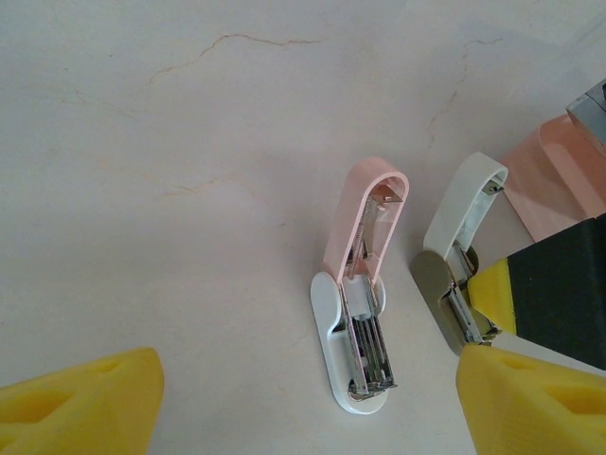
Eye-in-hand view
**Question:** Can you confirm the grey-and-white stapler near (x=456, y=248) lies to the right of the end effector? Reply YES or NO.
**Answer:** YES.

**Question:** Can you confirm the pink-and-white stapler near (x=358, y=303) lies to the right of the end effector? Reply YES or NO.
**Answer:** YES.

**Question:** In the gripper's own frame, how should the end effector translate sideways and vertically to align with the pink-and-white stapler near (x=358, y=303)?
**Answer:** 2.3 centimetres right, then 3.4 centimetres down.

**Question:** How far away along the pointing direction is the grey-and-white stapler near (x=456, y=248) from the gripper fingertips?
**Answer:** Around 11.0 centimetres.

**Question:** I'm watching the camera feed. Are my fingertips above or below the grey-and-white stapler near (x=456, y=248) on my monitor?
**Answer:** Below.

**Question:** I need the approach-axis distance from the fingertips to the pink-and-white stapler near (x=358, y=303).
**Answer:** Around 7.0 centimetres.

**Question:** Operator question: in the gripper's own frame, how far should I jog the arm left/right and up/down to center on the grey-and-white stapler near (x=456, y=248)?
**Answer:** 8.2 centimetres right, then 2.7 centimetres down.

